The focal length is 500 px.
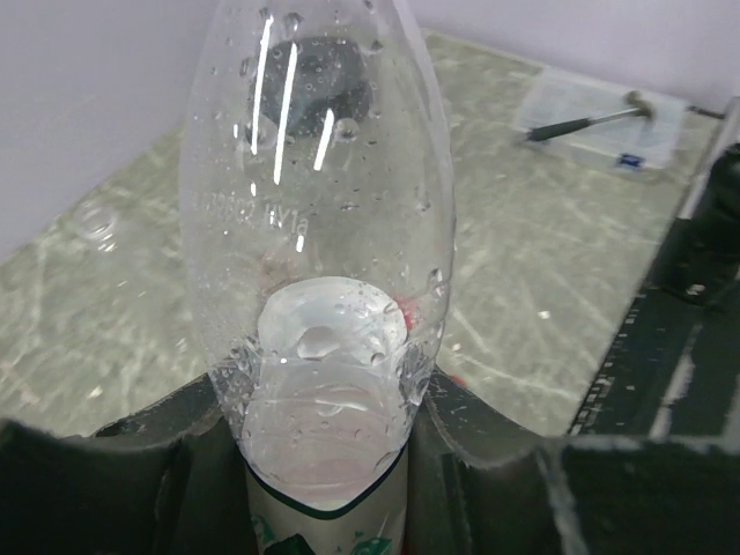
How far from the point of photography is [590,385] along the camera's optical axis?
50.9 centimetres

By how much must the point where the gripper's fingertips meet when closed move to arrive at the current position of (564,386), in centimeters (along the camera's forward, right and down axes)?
(36.0, 20.7, 9.3)

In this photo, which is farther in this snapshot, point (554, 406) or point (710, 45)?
point (710, 45)

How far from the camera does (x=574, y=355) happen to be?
0.53 m

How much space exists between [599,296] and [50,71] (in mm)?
722

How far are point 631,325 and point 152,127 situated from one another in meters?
0.72

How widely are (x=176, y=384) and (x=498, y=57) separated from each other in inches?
28.06

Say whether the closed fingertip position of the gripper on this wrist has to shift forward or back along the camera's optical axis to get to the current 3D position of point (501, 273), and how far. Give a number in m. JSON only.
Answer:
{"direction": "forward", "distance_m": 0.444}

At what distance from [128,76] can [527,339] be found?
647 mm

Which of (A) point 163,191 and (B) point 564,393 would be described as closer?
(B) point 564,393

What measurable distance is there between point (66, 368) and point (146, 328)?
96 mm

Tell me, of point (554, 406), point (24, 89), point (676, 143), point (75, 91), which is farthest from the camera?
point (676, 143)

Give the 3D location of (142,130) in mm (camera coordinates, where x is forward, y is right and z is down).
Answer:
(759, -350, -227)

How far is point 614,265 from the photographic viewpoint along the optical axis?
0.59 meters

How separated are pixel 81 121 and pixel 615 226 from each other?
0.72 metres

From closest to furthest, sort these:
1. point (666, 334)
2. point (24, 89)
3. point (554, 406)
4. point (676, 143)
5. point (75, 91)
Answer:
point (554, 406)
point (666, 334)
point (24, 89)
point (75, 91)
point (676, 143)

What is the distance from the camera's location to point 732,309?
541mm

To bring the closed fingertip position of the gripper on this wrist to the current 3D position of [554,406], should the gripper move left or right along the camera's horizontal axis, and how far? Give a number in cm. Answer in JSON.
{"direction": "right", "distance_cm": 19.3}

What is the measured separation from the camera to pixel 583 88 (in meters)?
0.72

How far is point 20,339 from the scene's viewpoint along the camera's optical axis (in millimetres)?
585

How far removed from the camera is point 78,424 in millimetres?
520

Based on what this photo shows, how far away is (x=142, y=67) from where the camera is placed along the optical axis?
0.72 metres

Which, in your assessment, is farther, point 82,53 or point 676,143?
point 676,143

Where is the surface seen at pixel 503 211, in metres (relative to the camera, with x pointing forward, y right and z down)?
(0.647, 0.172, -0.085)

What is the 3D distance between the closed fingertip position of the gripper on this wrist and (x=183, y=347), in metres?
0.47

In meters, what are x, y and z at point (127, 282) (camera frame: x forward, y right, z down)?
(0.622, -0.306, 0.007)

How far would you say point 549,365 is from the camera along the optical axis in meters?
0.52
